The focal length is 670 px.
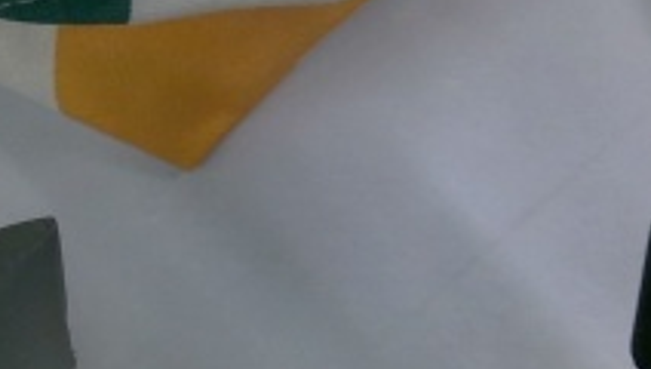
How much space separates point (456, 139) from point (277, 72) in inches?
2.00

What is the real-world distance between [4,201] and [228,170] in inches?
2.56

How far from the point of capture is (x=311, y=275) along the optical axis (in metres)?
0.185

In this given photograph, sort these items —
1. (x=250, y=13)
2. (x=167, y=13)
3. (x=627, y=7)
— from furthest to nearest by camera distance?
(x=627, y=7)
(x=250, y=13)
(x=167, y=13)

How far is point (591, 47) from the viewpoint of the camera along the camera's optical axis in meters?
0.174

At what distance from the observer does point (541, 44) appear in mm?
174

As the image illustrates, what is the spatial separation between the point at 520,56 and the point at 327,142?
54 millimetres

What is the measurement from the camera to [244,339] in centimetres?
18.9

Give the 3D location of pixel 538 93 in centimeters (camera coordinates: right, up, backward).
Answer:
(5.5, 2.3, -17.6)

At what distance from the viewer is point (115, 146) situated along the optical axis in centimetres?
18.0

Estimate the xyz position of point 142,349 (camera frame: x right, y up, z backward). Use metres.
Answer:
(-0.053, -0.048, -0.190)

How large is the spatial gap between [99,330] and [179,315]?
25 millimetres

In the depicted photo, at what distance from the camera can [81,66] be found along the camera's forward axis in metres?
0.156

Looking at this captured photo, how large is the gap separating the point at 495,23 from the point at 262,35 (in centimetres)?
6.2

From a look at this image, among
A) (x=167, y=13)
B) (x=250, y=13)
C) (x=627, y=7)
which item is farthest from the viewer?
(x=627, y=7)

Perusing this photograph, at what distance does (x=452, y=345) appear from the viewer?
7.36 inches

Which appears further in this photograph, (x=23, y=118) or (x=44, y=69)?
(x=23, y=118)

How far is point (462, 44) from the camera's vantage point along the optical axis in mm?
175

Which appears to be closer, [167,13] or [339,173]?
[167,13]

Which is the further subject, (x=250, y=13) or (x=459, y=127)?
(x=459, y=127)

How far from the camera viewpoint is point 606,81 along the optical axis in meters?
0.175

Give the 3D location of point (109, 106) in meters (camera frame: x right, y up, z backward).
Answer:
(-0.054, 0.019, -0.164)

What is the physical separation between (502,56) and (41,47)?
11.4 centimetres
